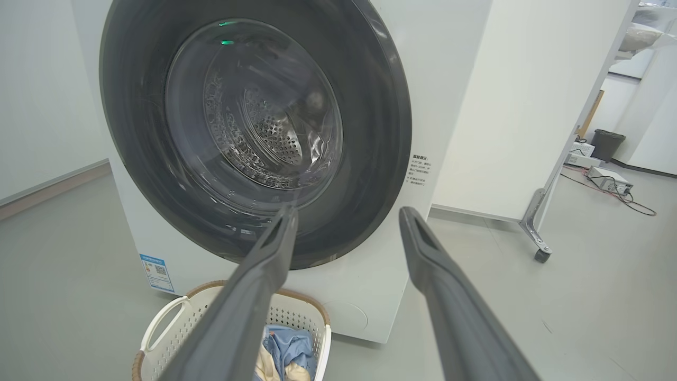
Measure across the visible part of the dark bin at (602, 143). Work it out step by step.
Real span ≈ 23.3 cm
Opposite edges: (591, 140), (616, 149)
Span in the image = √((616 - 591)² + (149 - 140)²) = 27 px
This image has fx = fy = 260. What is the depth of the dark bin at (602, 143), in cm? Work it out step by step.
Distance = focal length · real span / span in the image = 260 · 23.3 / 27 = 224.4 cm
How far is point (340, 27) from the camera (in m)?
0.284
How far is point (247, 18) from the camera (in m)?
0.314
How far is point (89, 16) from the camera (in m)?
0.330
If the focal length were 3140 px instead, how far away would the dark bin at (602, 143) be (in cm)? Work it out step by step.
Distance = focal length · real span / span in the image = 3140 · 23.3 / 27 = 2709.7 cm
